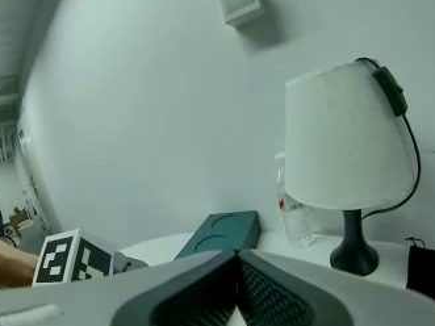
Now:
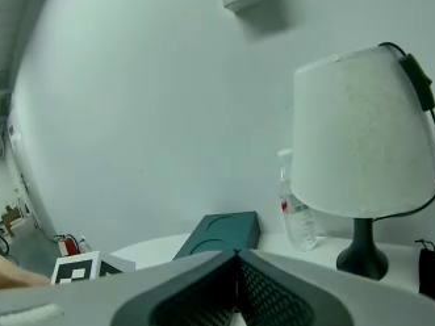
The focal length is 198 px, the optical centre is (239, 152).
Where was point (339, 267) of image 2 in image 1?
[333, 263]
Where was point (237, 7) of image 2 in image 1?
[237, 23]
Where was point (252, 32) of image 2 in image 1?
[251, 46]
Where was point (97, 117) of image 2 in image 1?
[107, 122]
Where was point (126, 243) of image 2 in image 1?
[133, 242]
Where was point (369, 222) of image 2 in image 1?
[358, 219]
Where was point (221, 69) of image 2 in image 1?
[223, 79]
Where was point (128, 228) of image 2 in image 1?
[134, 228]
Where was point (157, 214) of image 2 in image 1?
[162, 215]
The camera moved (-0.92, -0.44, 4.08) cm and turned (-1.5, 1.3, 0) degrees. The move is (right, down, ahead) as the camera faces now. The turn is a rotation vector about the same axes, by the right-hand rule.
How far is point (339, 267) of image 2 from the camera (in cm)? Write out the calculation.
In image 1: (333, 263)
Lens distortion: too large to triangulate
Estimated depth ≈ 33.1 cm
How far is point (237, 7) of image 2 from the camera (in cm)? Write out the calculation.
In image 1: (237, 23)
Lens distortion: too large to triangulate
Estimated depth ≈ 36.2 cm
